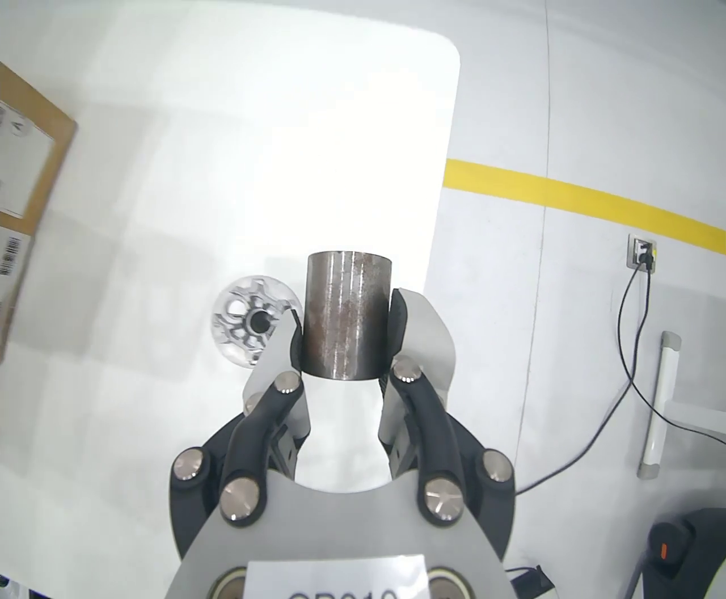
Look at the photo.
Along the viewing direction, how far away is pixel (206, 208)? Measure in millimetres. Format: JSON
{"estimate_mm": 225}
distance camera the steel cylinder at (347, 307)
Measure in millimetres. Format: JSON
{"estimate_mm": 105}
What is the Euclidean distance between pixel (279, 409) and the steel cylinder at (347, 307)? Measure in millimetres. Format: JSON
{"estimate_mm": 42}
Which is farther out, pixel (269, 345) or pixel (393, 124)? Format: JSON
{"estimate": "pixel (393, 124)"}
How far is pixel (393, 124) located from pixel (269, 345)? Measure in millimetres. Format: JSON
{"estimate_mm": 224}
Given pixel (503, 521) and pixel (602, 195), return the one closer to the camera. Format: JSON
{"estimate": "pixel (503, 521)"}
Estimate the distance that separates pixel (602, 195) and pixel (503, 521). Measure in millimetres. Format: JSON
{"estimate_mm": 1176}
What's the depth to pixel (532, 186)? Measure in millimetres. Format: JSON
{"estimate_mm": 826}
